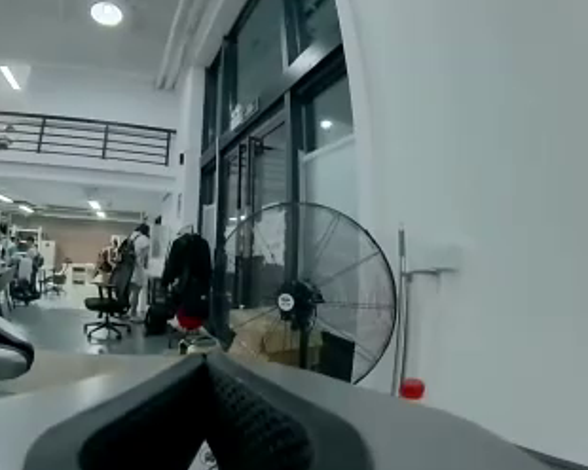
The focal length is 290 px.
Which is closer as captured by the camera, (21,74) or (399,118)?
(399,118)

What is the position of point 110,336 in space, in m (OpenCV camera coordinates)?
(-2.158, 1.300, 2.947)

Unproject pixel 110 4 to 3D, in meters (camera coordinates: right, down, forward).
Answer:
(-2.345, -3.277, 2.758)

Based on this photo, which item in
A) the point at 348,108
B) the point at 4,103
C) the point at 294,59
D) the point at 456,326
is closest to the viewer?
the point at 456,326

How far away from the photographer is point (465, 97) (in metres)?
0.860

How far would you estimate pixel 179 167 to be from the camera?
4.034 meters

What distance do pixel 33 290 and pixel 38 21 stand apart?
4579 millimetres

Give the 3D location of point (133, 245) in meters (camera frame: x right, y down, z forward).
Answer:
(-2.095, 0.160, 3.407)

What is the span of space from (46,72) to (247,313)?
5.242m

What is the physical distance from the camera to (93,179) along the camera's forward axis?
372.4cm

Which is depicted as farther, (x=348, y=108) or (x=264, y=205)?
(x=264, y=205)

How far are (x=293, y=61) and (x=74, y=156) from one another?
368.5cm

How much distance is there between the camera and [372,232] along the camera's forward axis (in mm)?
1176

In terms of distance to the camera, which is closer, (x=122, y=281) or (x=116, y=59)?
(x=122, y=281)

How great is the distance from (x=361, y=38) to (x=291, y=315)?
4.182ft

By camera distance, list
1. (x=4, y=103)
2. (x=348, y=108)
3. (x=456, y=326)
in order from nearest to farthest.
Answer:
(x=456, y=326) → (x=348, y=108) → (x=4, y=103)

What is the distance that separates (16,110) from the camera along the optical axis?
10.134ft

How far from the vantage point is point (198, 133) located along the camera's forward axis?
3921mm

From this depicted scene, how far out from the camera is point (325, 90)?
199.3 centimetres

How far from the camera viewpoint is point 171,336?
3.331 m

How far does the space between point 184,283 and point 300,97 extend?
7.317ft

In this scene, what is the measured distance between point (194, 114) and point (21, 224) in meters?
4.052

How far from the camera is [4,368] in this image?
146 millimetres
